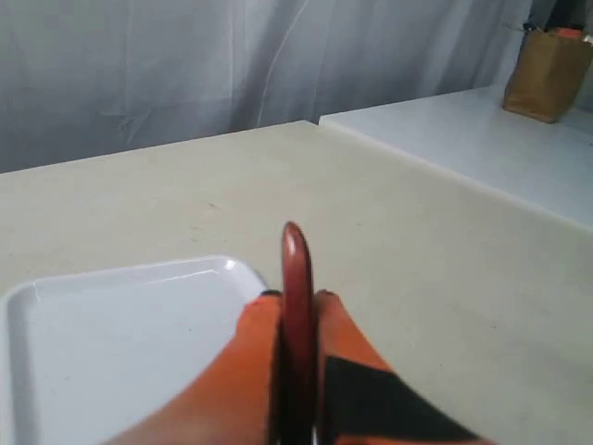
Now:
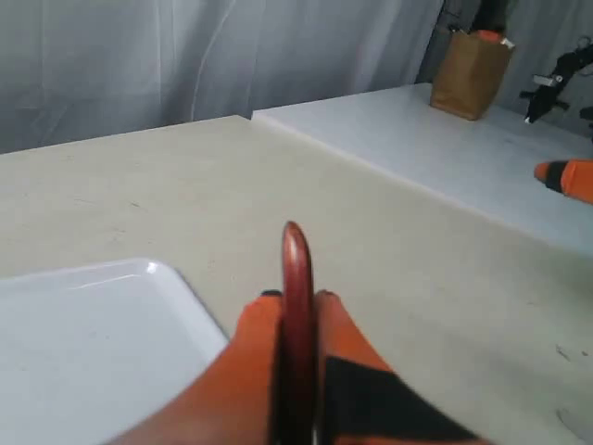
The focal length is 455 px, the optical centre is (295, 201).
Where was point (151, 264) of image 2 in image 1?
[229, 262]
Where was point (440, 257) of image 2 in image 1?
[521, 265]
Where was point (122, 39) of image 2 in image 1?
[199, 47]
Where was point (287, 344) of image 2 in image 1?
on the gripper
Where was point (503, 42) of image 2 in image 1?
[585, 39]
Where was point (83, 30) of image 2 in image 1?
[164, 39]
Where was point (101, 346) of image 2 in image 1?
[184, 337]
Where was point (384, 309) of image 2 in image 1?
[462, 316]
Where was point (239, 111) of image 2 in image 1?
[306, 116]
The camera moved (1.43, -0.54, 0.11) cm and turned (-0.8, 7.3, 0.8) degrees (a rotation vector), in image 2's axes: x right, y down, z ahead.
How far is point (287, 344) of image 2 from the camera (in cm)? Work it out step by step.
Same point in image 1: it moves with the camera, so can't triangulate
Depth by eye ≈ 9.2 cm
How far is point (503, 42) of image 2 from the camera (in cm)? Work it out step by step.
Same point in image 1: (585, 39)
Lens distortion: small
With the camera's turn undone = (585, 39) rotated by (0.8, -7.3, -0.8) degrees = (508, 40)
Shift in x = 508 - 503 = 5 px, too small to triangulate
Depth by eye ≈ 137.3 cm
